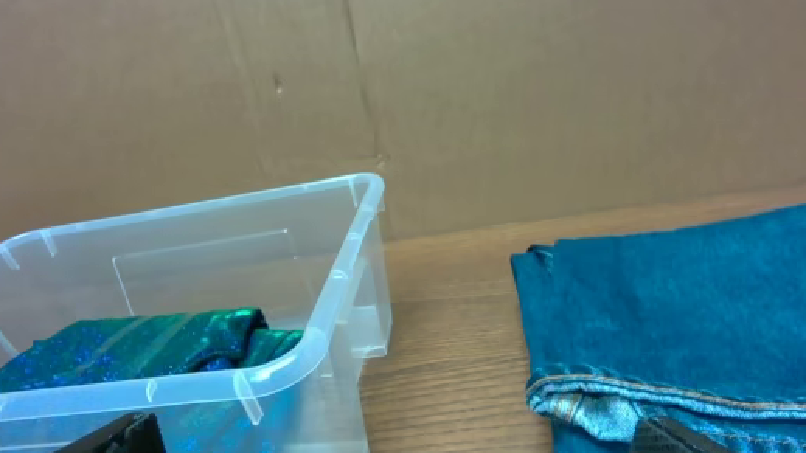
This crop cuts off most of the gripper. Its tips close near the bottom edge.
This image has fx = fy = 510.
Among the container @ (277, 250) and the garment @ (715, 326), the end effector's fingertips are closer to the garment.
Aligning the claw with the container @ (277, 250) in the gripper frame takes 115 mm to the left and 123 mm down.
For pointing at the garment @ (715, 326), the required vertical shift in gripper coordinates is down.
